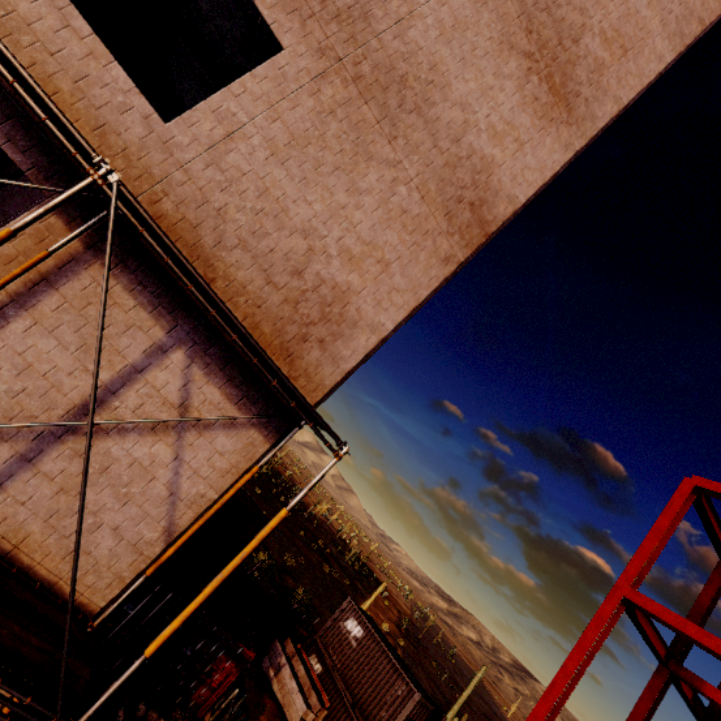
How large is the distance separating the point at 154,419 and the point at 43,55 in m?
4.75

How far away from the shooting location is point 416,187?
24.2ft

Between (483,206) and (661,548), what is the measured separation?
11.2 meters

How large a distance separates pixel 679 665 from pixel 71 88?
65.6 ft

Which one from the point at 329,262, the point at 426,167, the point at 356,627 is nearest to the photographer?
the point at 329,262

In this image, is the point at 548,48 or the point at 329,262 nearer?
the point at 329,262

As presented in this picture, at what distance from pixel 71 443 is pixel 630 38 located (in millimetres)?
13693

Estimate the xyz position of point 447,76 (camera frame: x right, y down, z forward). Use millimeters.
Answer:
(1560, -5167, 7419)

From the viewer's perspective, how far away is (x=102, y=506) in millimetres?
5665

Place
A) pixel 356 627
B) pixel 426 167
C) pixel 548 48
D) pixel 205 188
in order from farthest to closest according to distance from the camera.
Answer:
1. pixel 356 627
2. pixel 548 48
3. pixel 426 167
4. pixel 205 188

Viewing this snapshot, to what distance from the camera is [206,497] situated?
6.31 metres

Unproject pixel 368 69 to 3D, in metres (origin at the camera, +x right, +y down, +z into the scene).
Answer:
(0.11, -4.83, 6.71)

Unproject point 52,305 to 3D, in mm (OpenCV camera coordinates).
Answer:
(-3953, -713, 5119)

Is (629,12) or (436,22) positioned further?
(629,12)

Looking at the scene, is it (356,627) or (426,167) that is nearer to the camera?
(426,167)

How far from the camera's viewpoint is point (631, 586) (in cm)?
1227

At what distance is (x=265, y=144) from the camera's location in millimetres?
6092

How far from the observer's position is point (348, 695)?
63.3 feet

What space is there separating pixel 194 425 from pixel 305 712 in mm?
18647

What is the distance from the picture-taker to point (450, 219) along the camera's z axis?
7789 mm

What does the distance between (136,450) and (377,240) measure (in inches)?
196

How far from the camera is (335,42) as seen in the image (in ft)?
21.0

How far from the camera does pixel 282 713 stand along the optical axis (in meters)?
18.3
